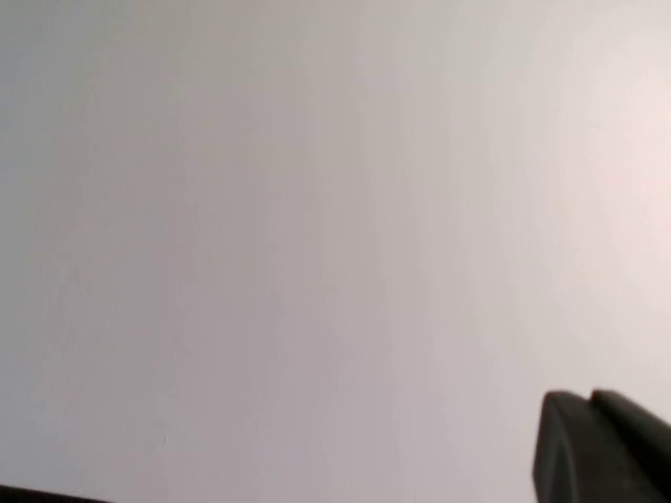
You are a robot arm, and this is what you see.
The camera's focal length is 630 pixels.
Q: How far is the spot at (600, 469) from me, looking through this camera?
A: Approximately 85 millimeters.
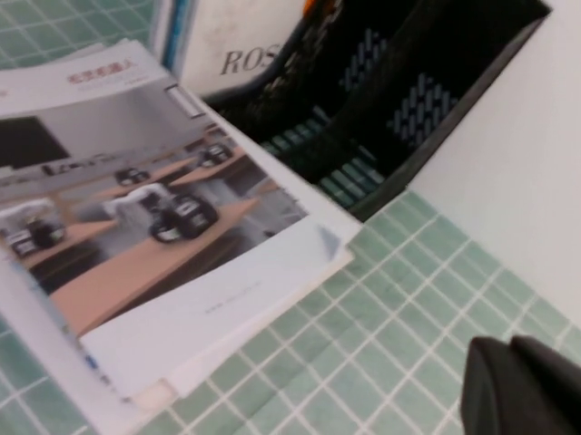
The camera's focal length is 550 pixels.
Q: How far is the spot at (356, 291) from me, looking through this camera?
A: Approximately 557 millimeters.
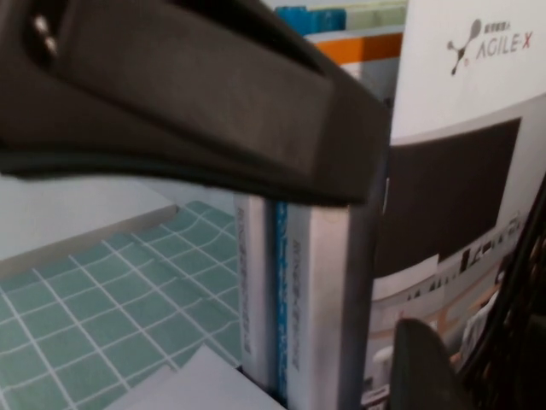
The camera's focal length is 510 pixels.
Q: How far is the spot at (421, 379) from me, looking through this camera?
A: Approximately 86 millimeters.
